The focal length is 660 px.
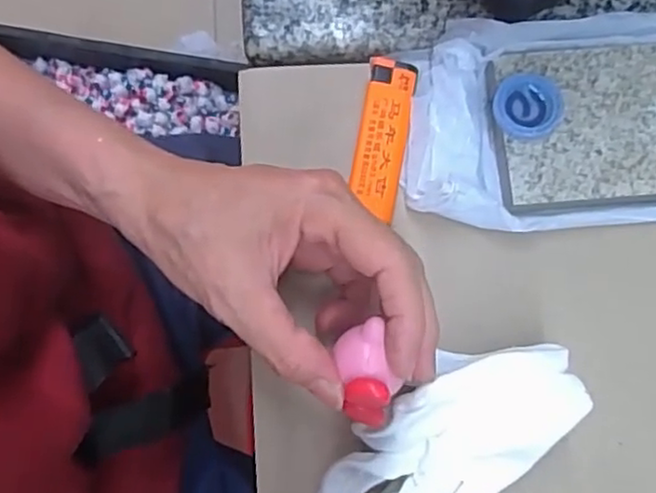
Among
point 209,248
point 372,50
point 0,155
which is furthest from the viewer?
point 372,50

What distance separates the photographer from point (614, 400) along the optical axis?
0.301 meters

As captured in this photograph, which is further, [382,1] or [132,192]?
[382,1]

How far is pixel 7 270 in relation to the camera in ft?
0.919

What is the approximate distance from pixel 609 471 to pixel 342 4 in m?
0.254

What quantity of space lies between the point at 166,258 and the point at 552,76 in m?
0.197

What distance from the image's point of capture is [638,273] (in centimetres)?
31.0

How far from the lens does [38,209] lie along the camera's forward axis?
0.358 meters

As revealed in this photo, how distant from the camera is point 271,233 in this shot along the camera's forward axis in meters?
0.247

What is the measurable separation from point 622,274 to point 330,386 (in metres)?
0.155

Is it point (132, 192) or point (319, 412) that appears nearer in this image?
point (132, 192)

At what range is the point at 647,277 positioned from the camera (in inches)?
12.21

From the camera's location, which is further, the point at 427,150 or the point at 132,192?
the point at 427,150

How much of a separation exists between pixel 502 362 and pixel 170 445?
230 millimetres

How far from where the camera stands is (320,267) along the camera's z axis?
0.957 feet

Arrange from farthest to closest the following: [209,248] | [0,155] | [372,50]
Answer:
[372,50] > [0,155] > [209,248]

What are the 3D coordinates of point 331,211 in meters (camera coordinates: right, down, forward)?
(0.001, -0.013, 0.240)

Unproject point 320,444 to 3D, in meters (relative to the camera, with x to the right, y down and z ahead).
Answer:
(-0.003, 0.089, 0.300)

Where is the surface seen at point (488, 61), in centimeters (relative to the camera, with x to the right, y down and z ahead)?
(7.6, -8.8, 31.1)

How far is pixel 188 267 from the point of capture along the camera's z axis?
0.812 ft

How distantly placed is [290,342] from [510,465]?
10.4 cm

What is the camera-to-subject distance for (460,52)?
309 millimetres

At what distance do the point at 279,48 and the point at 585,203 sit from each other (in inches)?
6.49
